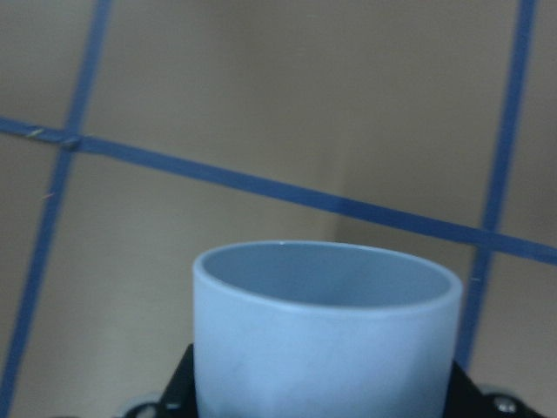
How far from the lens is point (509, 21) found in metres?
0.234

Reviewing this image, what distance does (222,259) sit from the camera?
0.506 feet

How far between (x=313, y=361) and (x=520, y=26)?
0.241m

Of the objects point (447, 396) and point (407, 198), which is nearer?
point (447, 396)

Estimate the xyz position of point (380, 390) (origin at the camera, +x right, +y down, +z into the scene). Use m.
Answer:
(0.024, 0.042, 0.095)

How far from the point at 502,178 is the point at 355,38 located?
0.382ft

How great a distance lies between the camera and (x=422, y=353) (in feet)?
0.341

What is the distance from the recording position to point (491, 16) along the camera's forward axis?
23.4cm

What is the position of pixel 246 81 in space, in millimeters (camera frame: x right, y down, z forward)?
(-19, -76, 237)

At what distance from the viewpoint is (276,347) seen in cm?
8.9

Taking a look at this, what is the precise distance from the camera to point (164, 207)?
9.20 inches

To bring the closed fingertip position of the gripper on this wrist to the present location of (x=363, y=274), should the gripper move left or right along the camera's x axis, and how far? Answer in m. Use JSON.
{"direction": "right", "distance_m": 0.020}

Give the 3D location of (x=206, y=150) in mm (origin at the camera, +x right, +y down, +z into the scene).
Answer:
(-42, -35, 235)

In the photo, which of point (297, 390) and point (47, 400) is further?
point (47, 400)

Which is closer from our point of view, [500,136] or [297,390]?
[297,390]

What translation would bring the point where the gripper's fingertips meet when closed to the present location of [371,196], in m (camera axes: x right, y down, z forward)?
(0.040, -0.066, 0.069)

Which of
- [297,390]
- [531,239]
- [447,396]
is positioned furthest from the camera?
[531,239]

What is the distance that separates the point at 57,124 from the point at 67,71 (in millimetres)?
32

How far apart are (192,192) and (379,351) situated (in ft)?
0.540

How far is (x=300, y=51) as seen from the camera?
23.7cm

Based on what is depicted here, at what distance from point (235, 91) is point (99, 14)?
0.097 metres

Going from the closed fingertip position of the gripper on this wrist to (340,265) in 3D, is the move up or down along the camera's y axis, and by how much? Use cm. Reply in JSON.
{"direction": "up", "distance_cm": 3.7}

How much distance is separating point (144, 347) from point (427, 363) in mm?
172

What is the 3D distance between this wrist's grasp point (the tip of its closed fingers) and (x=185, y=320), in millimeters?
95

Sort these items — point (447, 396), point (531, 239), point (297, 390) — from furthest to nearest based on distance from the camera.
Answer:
point (531, 239)
point (447, 396)
point (297, 390)

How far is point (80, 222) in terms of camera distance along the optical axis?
235 mm

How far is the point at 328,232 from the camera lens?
22.9 centimetres
